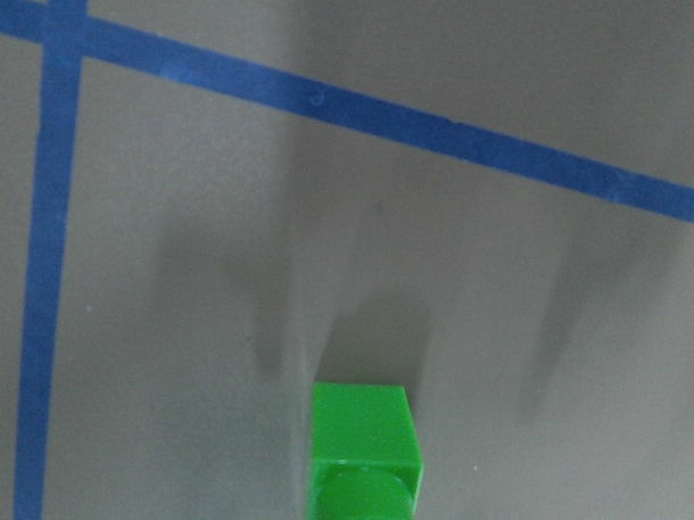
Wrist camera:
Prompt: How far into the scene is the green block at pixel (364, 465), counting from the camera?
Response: I'd estimate 0.146 metres.

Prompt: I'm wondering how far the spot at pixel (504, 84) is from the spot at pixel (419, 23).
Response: Estimated: 0.029 metres.

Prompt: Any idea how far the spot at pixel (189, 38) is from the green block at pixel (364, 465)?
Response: Just about 0.124 metres.

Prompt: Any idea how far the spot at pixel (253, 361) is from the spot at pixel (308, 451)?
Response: Estimated: 0.041 metres.

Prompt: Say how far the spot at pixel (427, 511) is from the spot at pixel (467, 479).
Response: Looks like 0.020 metres.

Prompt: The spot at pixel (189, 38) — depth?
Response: About 0.137 metres from the camera.

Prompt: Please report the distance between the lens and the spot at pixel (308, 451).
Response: Its depth is about 0.186 metres.

